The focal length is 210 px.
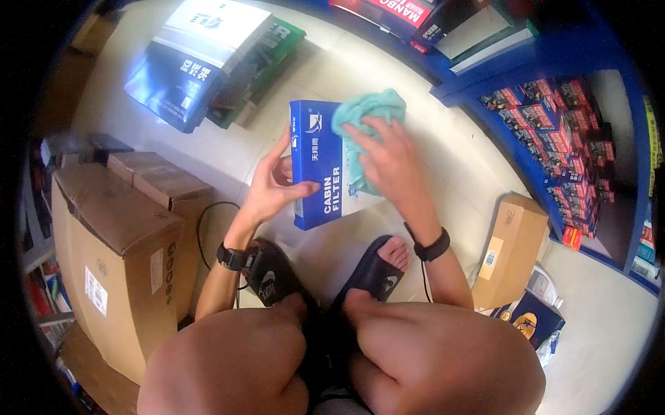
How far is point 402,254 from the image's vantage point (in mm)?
518

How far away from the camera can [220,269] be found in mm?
293

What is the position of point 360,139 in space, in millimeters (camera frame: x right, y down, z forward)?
(23, -109, 289)

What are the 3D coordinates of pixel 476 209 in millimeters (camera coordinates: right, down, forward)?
(410, -20, 568)

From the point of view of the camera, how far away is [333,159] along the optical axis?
0.345 meters

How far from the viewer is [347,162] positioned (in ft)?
1.193

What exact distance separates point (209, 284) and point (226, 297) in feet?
0.128

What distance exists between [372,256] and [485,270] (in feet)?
1.278

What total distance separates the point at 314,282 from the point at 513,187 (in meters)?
0.722

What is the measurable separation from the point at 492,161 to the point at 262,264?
0.727m

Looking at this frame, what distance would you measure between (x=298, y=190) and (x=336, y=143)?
10.4cm

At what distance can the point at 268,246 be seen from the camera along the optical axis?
0.511 meters

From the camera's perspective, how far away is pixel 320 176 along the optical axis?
33.4 centimetres

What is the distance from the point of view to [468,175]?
21.24 inches

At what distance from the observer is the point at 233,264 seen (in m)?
0.306

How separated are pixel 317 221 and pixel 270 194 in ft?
0.331

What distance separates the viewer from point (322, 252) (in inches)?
21.00

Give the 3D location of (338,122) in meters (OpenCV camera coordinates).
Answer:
(-0.009, -0.146, 0.308)
